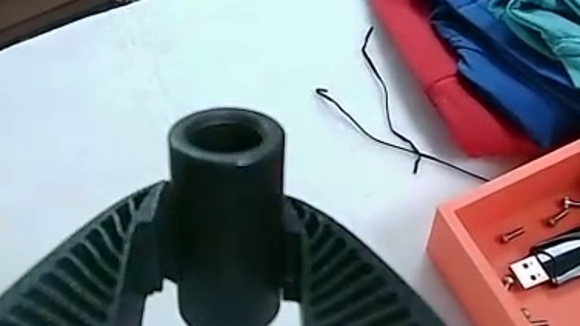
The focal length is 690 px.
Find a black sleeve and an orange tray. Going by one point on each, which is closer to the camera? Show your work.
Black sleeve: pixel (225, 203), depth ≈ 12.1 cm
Orange tray: pixel (466, 249), depth ≈ 28.3 cm
Depths: 12.1 < 28.3
Closer: black sleeve
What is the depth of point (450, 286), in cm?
32.2
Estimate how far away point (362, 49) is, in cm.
40.2
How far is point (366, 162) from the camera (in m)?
0.364
